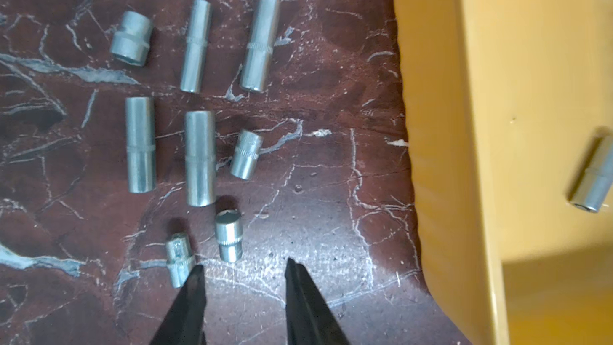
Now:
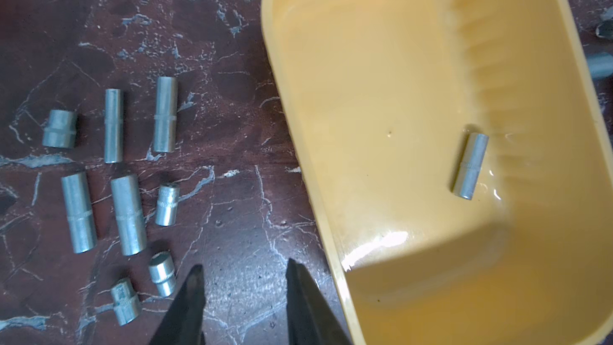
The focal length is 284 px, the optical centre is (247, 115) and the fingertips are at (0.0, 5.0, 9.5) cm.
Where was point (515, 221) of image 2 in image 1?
out of view
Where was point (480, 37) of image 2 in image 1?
out of view
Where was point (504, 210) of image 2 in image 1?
out of view
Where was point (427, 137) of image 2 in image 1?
[552, 132]
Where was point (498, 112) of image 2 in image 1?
out of view
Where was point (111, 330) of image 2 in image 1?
[156, 290]
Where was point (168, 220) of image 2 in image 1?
[247, 173]
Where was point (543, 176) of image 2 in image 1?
out of view
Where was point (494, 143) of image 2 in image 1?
out of view
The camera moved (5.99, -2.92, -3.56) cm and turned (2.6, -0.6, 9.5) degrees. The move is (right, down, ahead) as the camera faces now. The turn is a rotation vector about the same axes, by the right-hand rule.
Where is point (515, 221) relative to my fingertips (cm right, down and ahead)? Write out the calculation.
Match in image 1: out of view, so can't triangulate
Estimated depth ~ 20.3 cm
Right of the camera ~ 19.2 cm
Down from the camera ~ 7.1 cm
From the fingertips = (right, down, depth) - fingertips = (19.2, 7.1, 20.3) - (0.0, 5.0, 9.5) = (19.2, 2.1, 10.8) cm
Between the fingers? no
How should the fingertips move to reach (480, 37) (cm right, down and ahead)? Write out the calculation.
Match in image 1: out of view, so can't triangulate
Estimated depth ~ 19.8 cm
Right of the camera ~ 16.3 cm
Down from the camera ~ -5.2 cm
From the fingertips = (right, down, depth) - fingertips = (16.3, -5.2, 19.8) - (0.0, 5.0, 9.5) = (16.3, -10.2, 10.3) cm
Between the fingers? no
